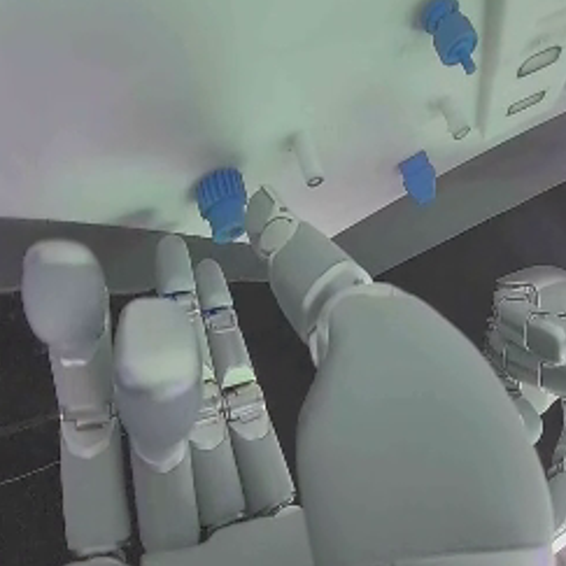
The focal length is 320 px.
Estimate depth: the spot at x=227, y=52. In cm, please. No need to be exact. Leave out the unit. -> 8
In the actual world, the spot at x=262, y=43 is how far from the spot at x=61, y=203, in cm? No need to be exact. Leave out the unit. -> 8
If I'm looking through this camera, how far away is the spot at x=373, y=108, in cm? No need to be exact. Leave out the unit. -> 13
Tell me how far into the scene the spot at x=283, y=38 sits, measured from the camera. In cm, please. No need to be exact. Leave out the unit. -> 8
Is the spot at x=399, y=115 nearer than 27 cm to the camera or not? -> Yep
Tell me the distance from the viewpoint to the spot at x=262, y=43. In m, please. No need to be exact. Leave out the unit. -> 0.08
